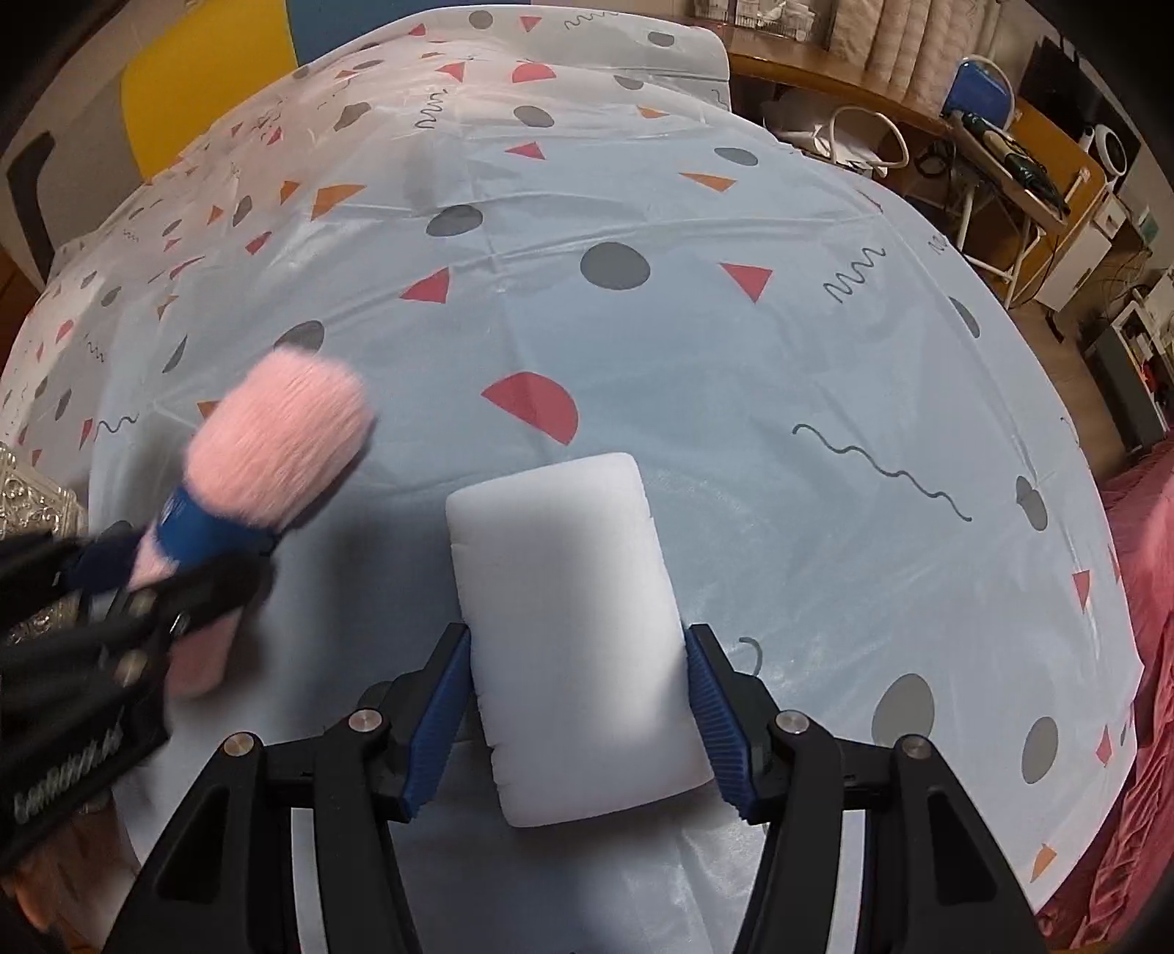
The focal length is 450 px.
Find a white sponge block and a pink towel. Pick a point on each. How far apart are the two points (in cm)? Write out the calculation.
White sponge block: pixel (572, 632), depth ≈ 11.0 cm
Pink towel: pixel (279, 448), depth ≈ 11.5 cm
Offset across the image ≈ 10.3 cm
Depth offset = 11.5 - 11.0 = 0.5 cm
Straight-line distance = √(offset across the image² + depth offset²) = √(10.3² + 0.5²) = 10.3 cm
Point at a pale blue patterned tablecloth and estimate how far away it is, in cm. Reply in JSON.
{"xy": [660, 331], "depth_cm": 16.7}
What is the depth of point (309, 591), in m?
0.136
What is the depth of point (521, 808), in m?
0.095
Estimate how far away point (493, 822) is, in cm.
10.9
